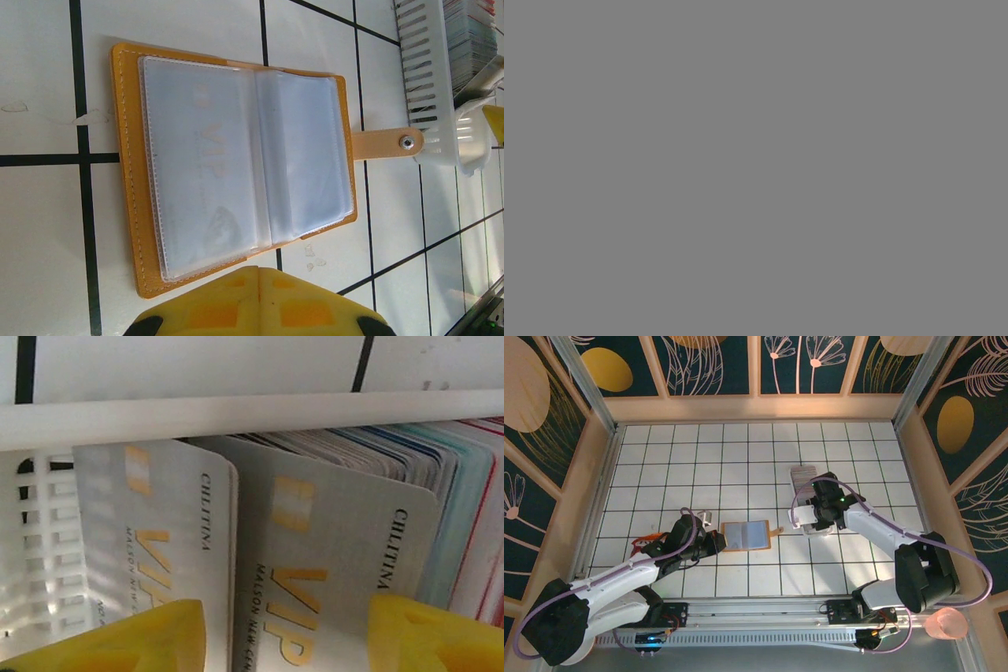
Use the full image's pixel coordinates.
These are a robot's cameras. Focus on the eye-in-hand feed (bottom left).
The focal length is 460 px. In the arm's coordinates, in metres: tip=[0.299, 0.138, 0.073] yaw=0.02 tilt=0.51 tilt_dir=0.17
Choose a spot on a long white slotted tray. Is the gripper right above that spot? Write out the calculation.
Long white slotted tray: pixel (252, 414)
Spot straight below the gripper: (269, 602)
Offset right in the image ≈ 0.004 m
Offset up in the image ≈ 0.038 m
Image right, in the arm's axes = (cos(yaw), sin(yaw)) = (cos(0.02), sin(0.02)) = (1.000, 0.020)
Image up, in the arm's axes = (-sin(yaw), cos(yaw)) = (-0.020, 1.000)
Move = offset right × image right + offset up × image up = 0.004 × (1.000, 0.020) + 0.038 × (-0.020, 1.000) = (0.003, 0.038) m
Goal = tip + move = (0.299, 0.138) + (0.003, 0.038) = (0.302, 0.176) m
Length of the move = √(0.003² + 0.038²) = 0.038 m
Lined up (within 0.02 m)? 0.038 ≥ 0.02, so no
